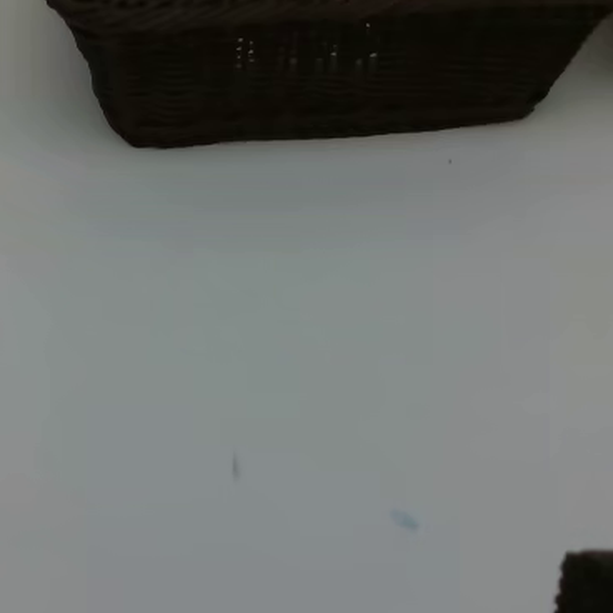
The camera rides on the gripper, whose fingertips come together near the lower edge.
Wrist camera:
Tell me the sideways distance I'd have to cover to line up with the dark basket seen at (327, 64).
5.9 cm right.
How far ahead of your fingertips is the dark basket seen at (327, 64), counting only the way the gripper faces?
40.2 cm.
